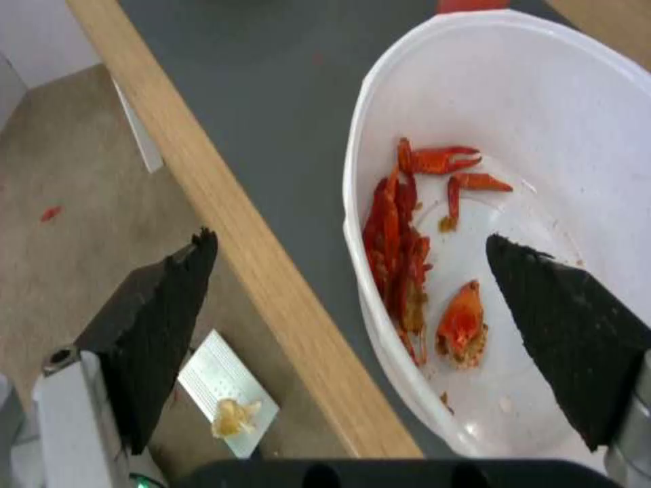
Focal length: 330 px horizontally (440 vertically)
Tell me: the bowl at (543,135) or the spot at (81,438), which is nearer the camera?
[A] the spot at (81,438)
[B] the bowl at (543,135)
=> [A] the spot at (81,438)
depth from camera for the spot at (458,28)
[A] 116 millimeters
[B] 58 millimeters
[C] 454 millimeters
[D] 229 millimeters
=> [D] 229 millimeters
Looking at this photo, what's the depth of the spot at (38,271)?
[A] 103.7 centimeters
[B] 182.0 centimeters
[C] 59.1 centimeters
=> [A] 103.7 centimeters
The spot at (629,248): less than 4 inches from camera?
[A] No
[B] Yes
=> [A] No
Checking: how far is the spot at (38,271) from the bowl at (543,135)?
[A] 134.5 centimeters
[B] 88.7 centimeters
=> [A] 134.5 centimeters
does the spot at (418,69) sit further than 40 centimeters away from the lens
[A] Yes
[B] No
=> [B] No
